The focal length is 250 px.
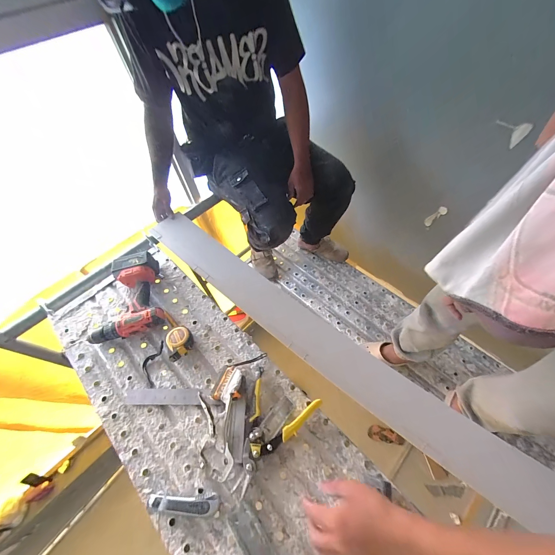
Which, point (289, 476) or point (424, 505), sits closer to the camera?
point (289, 476)

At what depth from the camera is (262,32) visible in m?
0.673

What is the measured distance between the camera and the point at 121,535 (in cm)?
164.5

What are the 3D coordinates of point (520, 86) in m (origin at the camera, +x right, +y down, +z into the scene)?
(0.923, -0.727, 0.947)

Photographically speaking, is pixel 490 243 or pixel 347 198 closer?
pixel 490 243

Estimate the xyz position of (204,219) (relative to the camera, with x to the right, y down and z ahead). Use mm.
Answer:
(-380, -305, 1300)

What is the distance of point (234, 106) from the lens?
86.8 cm

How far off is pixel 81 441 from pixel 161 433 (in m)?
1.784

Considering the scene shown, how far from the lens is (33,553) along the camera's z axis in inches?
64.96

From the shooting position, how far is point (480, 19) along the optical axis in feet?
2.736

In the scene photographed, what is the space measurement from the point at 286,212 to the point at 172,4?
22.44 inches

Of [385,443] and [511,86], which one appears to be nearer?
[511,86]

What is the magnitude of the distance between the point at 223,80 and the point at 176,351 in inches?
32.41

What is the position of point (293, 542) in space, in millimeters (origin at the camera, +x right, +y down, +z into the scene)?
(30, 493, 465)

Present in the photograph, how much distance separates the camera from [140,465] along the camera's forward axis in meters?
0.540

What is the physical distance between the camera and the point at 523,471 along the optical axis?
567 millimetres

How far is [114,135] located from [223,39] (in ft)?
2.894

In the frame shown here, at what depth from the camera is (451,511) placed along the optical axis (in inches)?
62.19

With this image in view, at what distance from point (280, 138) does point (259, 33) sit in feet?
1.288

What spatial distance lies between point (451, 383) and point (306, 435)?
2.392 feet

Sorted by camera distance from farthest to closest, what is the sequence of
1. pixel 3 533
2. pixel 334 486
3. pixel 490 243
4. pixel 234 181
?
pixel 3 533 > pixel 234 181 > pixel 334 486 > pixel 490 243

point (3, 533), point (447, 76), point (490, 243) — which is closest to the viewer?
point (490, 243)

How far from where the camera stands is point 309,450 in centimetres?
53.2
